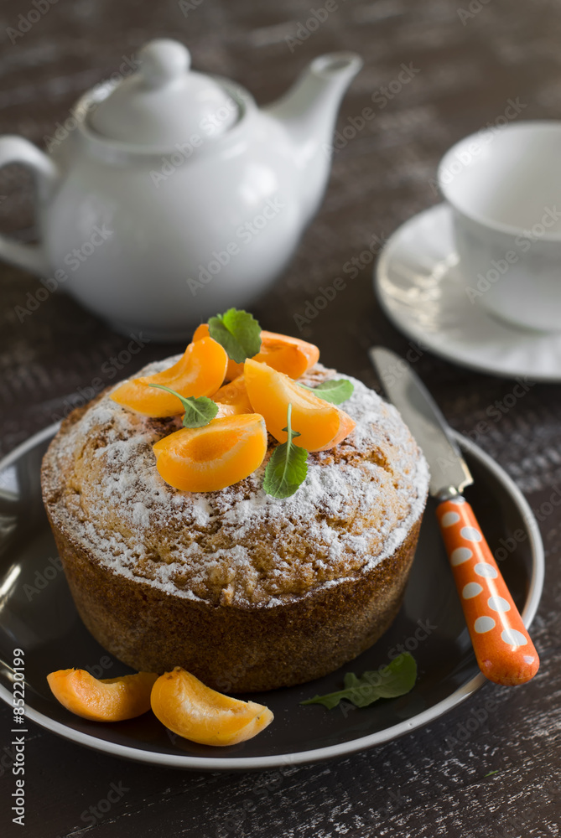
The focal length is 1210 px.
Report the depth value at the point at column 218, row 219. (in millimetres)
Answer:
Looks like 647 mm.
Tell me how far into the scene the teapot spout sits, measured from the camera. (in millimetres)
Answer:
Maybe 697 mm.
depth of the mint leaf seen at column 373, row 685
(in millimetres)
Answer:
Close to 485 mm.
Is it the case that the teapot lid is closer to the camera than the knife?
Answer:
no
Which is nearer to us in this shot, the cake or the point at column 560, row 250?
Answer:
The cake is nearer.
